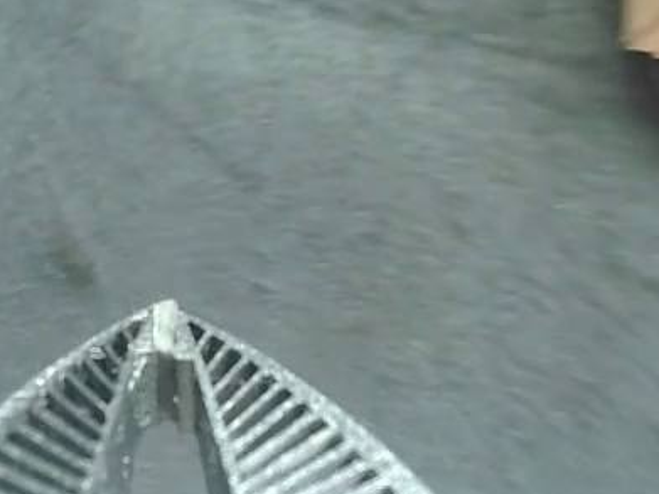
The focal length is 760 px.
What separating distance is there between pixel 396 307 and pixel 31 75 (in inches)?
4.29

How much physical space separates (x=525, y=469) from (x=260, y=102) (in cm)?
11.1

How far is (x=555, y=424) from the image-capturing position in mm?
195

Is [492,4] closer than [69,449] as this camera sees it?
No

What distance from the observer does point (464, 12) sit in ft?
0.71

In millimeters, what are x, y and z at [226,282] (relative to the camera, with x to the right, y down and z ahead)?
(-25, 9, 186)

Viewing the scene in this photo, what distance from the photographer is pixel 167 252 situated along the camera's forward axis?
0.18 metres

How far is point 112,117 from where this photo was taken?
18.8 cm

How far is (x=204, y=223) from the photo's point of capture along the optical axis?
18.8 centimetres

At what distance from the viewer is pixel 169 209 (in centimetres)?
18.7

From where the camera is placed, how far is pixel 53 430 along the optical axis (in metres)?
0.10

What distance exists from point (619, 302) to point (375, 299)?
6.3cm

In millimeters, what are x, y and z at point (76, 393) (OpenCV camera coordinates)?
(-35, 20, 103)

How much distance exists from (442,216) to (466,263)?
0.044 ft

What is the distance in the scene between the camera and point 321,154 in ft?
0.65

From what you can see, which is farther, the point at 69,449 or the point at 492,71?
the point at 492,71

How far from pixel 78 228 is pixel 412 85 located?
95 millimetres

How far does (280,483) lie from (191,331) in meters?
0.04

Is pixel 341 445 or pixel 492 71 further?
pixel 492 71

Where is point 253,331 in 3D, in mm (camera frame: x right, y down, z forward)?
(-18, 20, 185)

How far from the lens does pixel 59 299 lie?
0.580ft
